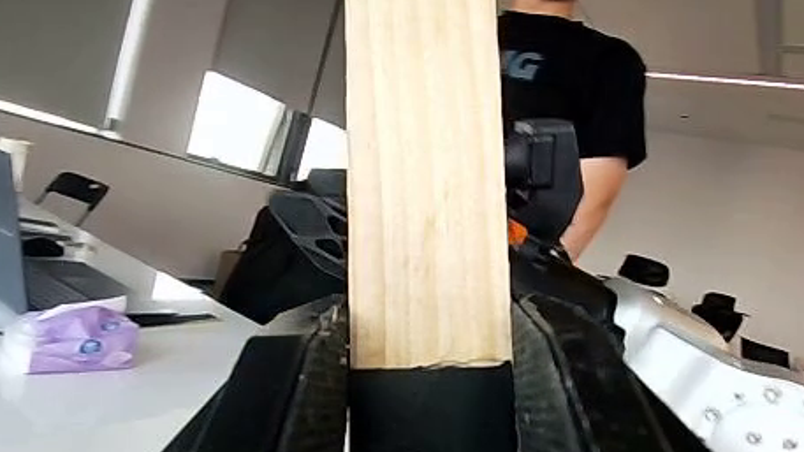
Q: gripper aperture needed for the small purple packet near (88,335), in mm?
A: I'd say 82 mm.
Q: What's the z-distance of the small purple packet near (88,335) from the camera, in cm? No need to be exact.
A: Estimated at 65 cm.
